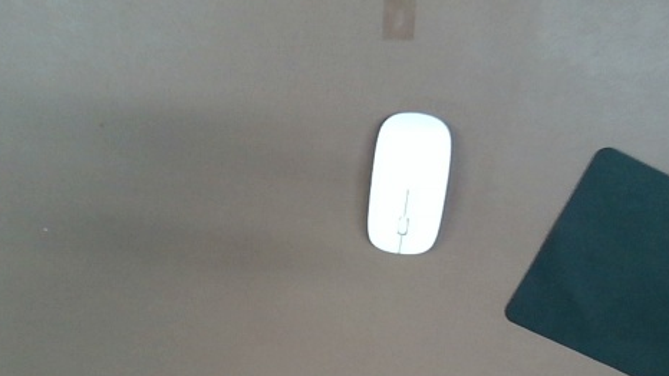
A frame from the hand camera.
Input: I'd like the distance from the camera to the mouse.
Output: 16.9 inches
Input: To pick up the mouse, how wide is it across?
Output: 2.2 inches
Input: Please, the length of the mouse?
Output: 4.4 inches
